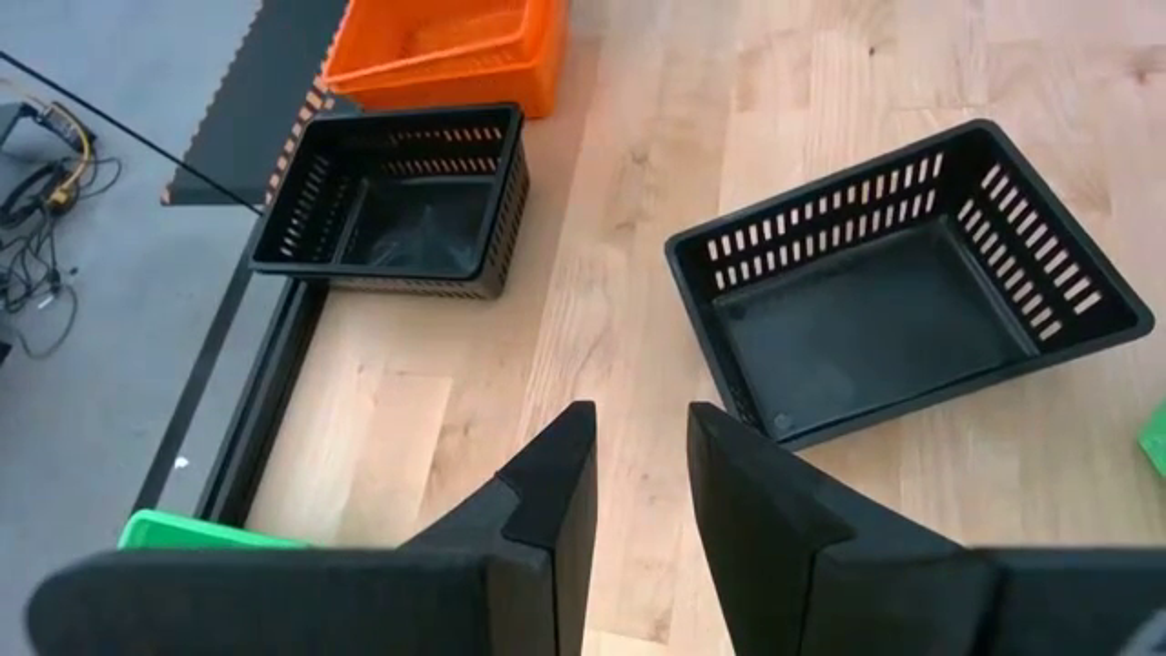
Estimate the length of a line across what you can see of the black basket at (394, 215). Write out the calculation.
Actual size ~ 15.4 cm
Edge pixels: (281, 184), (523, 203)
Size in the image = sqrt((523 - 281)**2 + (203 - 184)**2) = 243 px
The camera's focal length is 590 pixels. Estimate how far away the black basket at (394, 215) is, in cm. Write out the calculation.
Distance = focal length * actual size / size in the image = 590 * 15.4 / 243 = 37.4 cm
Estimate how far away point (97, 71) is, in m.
2.267
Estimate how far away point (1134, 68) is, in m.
0.310
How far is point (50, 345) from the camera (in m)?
1.705
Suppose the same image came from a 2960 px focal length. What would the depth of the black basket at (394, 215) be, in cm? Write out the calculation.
Distance = focal length * actual size / size in the image = 2960 * 15.4 / 243 = 187.6 cm
